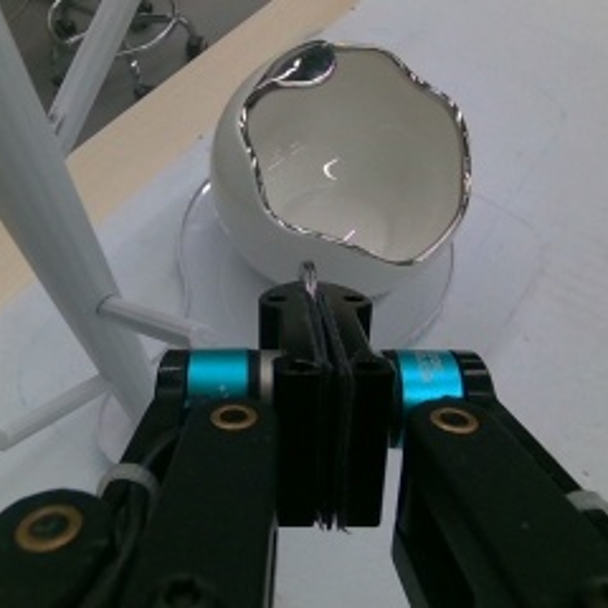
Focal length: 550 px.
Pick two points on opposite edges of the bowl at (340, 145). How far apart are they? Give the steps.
Real size ≈ 13.2 cm
Opposite edges: (215, 146), (470, 186)
Apparent size = √((470 − 215)² + (186 − 146)²) = 258 px
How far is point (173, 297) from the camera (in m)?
0.31
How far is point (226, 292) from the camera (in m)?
0.31
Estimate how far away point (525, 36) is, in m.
0.46
